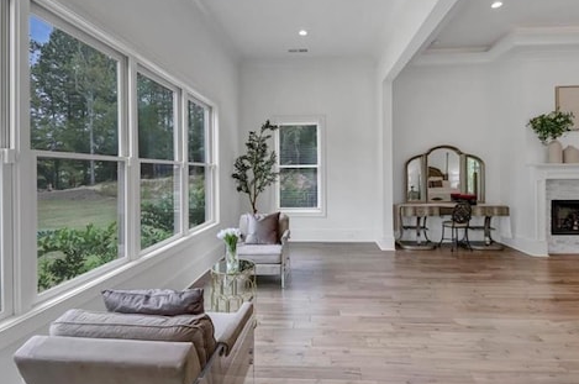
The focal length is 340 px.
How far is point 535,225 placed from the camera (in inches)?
211

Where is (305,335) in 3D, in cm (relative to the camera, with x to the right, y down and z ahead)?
(15, 121, 301)

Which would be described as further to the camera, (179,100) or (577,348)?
(179,100)

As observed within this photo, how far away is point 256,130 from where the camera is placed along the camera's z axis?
22.0 feet

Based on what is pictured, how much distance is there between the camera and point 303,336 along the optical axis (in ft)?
9.80

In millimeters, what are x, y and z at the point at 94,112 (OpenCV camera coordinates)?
(-1498, -622, 2698)

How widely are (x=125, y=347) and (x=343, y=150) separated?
5.64m

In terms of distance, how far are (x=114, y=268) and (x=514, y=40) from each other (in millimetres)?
6273

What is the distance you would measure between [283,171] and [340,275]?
275cm

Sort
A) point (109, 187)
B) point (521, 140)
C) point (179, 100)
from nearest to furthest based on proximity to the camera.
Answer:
1. point (109, 187)
2. point (179, 100)
3. point (521, 140)

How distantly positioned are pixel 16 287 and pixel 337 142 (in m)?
5.38

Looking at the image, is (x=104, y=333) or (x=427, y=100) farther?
(x=427, y=100)

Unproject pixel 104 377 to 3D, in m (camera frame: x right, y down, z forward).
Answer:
(-0.66, 0.66, 1.33)

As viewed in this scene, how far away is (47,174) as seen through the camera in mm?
2245

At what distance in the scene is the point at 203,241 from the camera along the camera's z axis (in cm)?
484

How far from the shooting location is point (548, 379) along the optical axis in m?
2.28

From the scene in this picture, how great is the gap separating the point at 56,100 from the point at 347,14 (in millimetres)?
3641

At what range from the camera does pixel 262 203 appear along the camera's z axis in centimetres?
678

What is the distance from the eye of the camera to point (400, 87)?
6.36 meters

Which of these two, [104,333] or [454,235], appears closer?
[104,333]

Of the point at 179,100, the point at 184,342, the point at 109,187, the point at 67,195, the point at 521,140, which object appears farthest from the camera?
the point at 521,140

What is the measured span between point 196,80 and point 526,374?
445cm

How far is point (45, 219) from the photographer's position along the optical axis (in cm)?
224
